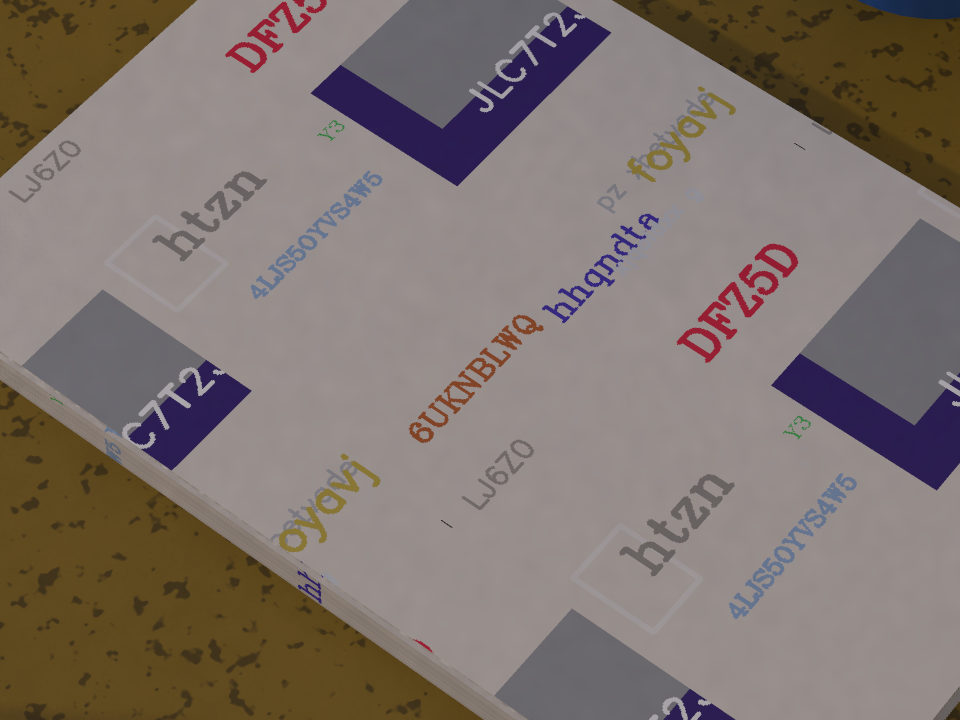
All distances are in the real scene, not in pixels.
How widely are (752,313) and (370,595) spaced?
104mm

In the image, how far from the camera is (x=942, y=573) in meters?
0.641

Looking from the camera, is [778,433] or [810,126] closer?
[778,433]

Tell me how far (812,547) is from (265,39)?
6.75 inches

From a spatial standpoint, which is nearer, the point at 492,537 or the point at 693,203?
the point at 492,537

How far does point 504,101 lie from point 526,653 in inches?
5.39

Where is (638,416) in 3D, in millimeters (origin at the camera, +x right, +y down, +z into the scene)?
(32, 11, 661)

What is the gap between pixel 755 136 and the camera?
703 millimetres

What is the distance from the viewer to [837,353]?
2.201 ft

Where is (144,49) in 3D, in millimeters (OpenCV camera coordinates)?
(-73, -68, 714)

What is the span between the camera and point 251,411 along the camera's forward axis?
25.99 inches

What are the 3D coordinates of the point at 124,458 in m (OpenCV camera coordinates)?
(-0.072, 0.020, 0.660)

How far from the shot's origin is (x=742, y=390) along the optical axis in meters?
0.665

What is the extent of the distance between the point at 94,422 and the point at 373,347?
0.194ft

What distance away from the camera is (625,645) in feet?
2.069

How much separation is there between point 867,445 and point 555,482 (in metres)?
0.064

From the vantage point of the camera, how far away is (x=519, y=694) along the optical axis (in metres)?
0.624

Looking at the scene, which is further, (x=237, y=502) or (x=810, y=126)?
(x=810, y=126)

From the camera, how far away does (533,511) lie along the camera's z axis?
648 mm

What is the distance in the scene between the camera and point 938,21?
2.412ft

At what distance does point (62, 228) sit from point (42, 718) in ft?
0.366
